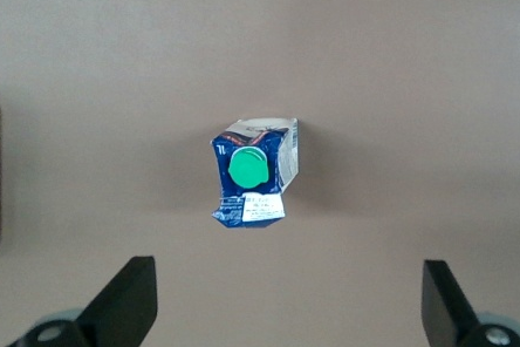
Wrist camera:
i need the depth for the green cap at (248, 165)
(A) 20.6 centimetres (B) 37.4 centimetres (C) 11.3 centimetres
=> (B) 37.4 centimetres
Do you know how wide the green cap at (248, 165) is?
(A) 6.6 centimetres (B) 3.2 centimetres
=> (B) 3.2 centimetres
